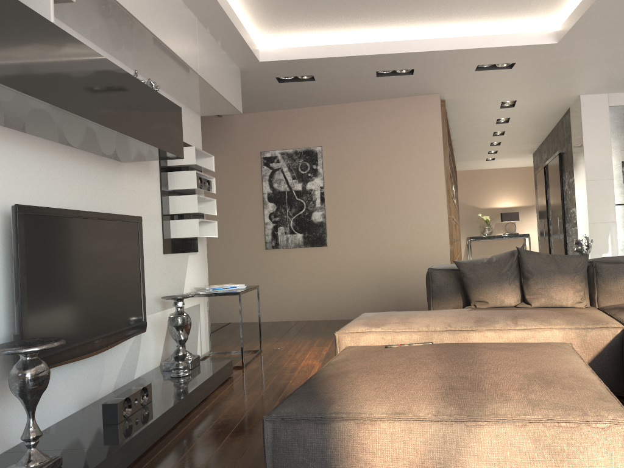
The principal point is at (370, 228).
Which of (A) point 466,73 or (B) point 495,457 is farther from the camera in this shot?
(A) point 466,73

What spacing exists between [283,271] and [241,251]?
1.90 ft

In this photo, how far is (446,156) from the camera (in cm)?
628

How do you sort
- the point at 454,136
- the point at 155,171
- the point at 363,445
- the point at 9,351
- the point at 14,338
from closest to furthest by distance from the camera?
1. the point at 363,445
2. the point at 9,351
3. the point at 14,338
4. the point at 155,171
5. the point at 454,136

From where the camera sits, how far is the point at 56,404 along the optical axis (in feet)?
8.33

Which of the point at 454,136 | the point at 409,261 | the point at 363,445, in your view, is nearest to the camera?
the point at 363,445

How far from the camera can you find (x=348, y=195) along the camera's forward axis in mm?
6206

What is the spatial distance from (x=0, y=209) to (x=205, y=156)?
2221 millimetres

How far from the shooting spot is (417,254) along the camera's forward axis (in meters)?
6.04

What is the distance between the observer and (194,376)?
330 centimetres

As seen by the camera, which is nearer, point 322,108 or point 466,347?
point 466,347

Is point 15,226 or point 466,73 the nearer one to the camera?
point 15,226

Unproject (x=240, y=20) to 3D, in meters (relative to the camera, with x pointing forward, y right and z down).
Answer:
(4.25, -1.03, -1.65)

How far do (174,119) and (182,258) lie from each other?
1.38 m

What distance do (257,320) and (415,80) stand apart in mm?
3306

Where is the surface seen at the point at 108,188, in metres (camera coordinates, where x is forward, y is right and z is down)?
(3.14, -1.54, -0.23)

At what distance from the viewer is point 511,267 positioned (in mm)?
3409

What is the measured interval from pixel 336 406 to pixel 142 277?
80.2 inches

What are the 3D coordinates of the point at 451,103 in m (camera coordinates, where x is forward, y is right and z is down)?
(6.48, 0.97, -1.52)

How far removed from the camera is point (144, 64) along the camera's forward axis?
3.45 meters

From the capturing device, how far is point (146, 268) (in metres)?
3.58

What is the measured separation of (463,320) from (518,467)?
1.61 m

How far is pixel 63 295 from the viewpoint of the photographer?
2.41m
